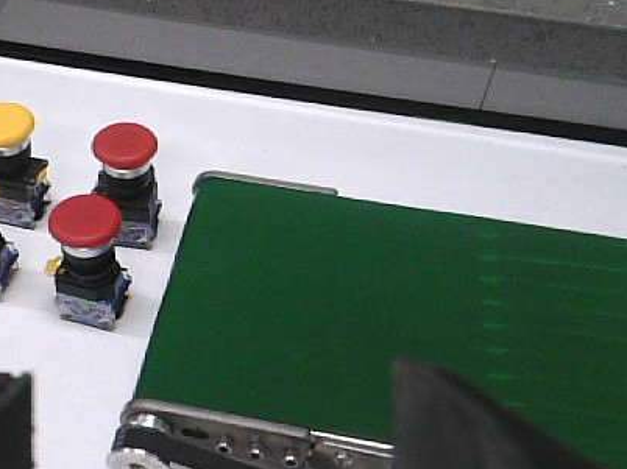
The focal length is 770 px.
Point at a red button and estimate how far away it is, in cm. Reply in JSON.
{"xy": [86, 220], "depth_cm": 39.9}
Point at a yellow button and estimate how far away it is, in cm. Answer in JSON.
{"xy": [2, 125], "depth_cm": 45.1}
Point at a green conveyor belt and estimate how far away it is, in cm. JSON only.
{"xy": [297, 293], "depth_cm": 37.8}
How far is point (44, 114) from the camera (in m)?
0.583
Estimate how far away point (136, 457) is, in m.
0.315
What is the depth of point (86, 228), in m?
0.396
